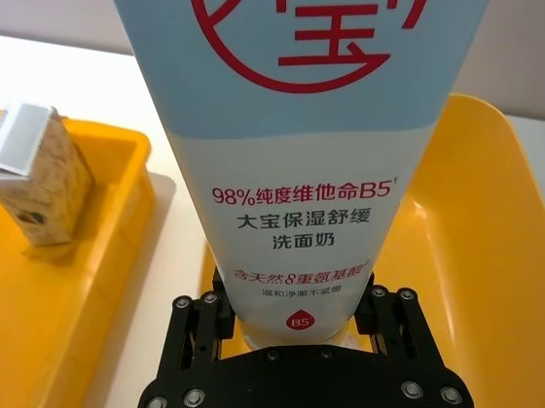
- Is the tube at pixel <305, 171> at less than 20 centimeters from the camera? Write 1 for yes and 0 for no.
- 1
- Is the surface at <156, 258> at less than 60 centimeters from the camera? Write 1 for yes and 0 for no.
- 1
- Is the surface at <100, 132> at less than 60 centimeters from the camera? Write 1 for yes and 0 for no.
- 1
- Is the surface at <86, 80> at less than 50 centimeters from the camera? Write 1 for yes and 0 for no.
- 1
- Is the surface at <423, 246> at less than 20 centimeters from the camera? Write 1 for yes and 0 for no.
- 0
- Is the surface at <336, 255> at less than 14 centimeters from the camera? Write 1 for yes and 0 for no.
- 1
